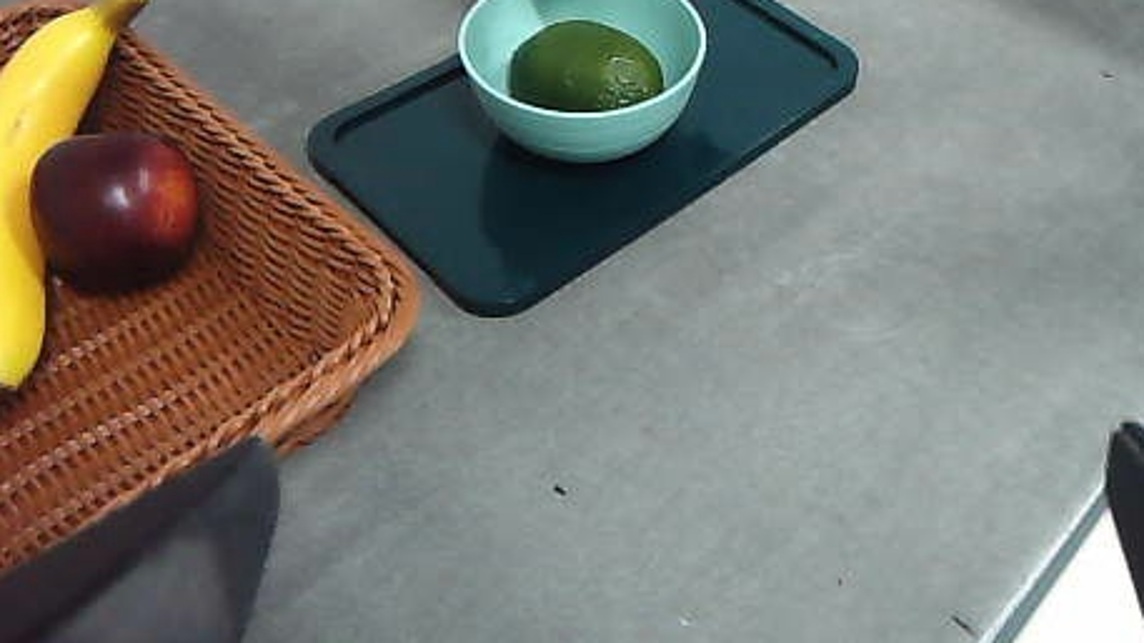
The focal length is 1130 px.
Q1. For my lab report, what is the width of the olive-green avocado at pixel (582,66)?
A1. 74mm

